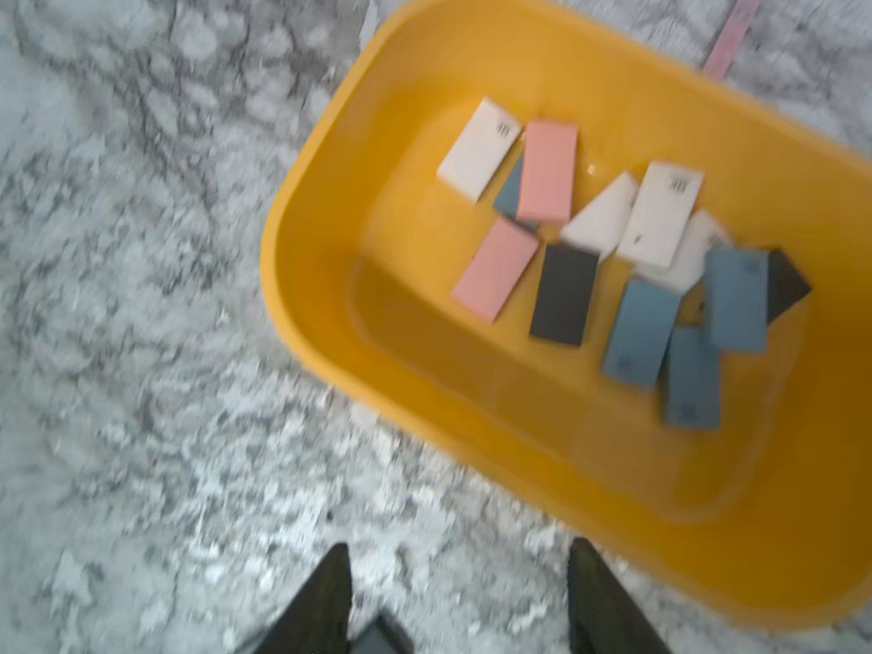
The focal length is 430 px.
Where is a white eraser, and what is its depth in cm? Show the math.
Position in the image: (470, 165)
Edges: (454, 190), (504, 111)
Apparent size = √((504 − 454)² + (190 − 111)²) = 93 px
Real size ≈ 4.7 cm
Depth = focal length × real size / apparent size = 430 × 4.7 / 93 = 21.7 cm
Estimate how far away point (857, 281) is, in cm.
18.1
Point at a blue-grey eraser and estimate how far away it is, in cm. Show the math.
Position in the image: (647, 314)
Edges: (614, 325), (667, 341)
Apparent size = √((667 − 614)² + (341 − 325)²) = 55 px
Real size ≈ 2.6 cm
Depth = focal length × real size / apparent size = 430 × 2.6 / 55 = 20.3 cm
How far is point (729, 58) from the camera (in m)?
0.24
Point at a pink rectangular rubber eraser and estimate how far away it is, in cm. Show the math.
Position in the image: (507, 249)
Edges: (470, 310), (521, 227)
Apparent size = √((521 − 470)² + (310 − 227)²) = 97 px
Real size ≈ 4.6 cm
Depth = focal length × real size / apparent size = 430 × 4.6 / 97 = 20.4 cm
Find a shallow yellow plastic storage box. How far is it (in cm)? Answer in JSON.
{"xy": [764, 512], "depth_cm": 18.5}
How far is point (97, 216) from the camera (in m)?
0.23
